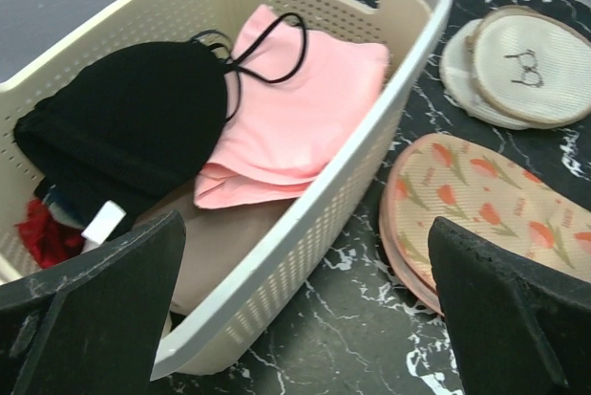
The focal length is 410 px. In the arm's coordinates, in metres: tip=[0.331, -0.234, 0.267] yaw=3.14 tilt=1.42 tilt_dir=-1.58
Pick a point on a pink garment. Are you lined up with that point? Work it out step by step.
Pink garment: at (294, 124)
Spot straight below the gripper: (304, 346)
Error right in the picture ≈ -0.009 m
Error up in the picture ≈ 0.145 m
Picture right, in the arm's axes = (cos(yaw), sin(yaw)) = (cos(3.14), sin(3.14)) = (-1.000, 0.002)
Picture up, in the arm's axes = (-sin(yaw), cos(yaw)) = (-0.002, -1.000)
Move = error right * picture right + error up * picture up = -0.009 * (-1.000, 0.002) + 0.145 * (-0.002, -1.000) = (0.009, -0.145) m
Goal = tip + move = (0.331, -0.234) + (0.009, -0.145) = (0.340, -0.379) m
Distance to move = sqrt(0.009^2 + (-0.145)^2) = 0.145 m
Lined up (within 0.02 m)? 0.145 >= 0.02, so no
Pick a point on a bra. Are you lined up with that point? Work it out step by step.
Bra: at (132, 114)
Spot straight below the gripper: (304, 346)
Error right in the picture ≈ -0.124 m
Error up in the picture ≈ 0.129 m
Picture right, in the arm's axes = (cos(yaw), sin(yaw)) = (cos(3.14), sin(3.14)) = (-1.000, 0.002)
Picture up, in the arm's axes = (-sin(yaw), cos(yaw)) = (-0.002, -1.000)
Move = error right * picture right + error up * picture up = -0.124 * (-1.000, 0.002) + 0.129 * (-0.002, -1.000) = (0.124, -0.129) m
Goal = tip + move = (0.331, -0.234) + (0.124, -0.129) = (0.455, -0.363) m
Distance to move = sqrt(0.124^2 + (-0.129)^2) = 0.179 m
Lined up (within 0.02 m)? 0.179 >= 0.02, so no
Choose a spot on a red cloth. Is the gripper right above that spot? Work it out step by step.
Red cloth: at (46, 233)
Spot straight below the gripper: (304, 346)
Error right in the picture ≈ -0.219 m
Error up in the picture ≈ 0.076 m
Picture right, in the arm's axes = (cos(yaw), sin(yaw)) = (cos(3.14), sin(3.14)) = (-1.000, 0.002)
Picture up, in the arm's axes = (-sin(yaw), cos(yaw)) = (-0.002, -1.000)
Move = error right * picture right + error up * picture up = -0.219 * (-1.000, 0.002) + 0.076 * (-0.002, -1.000) = (0.219, -0.076) m
Goal = tip + move = (0.331, -0.234) + (0.219, -0.076) = (0.550, -0.310) m
Distance to move = sqrt(0.219^2 + (-0.076)^2) = 0.232 m
Lined up (within 0.02 m)? 0.232 >= 0.02, so no
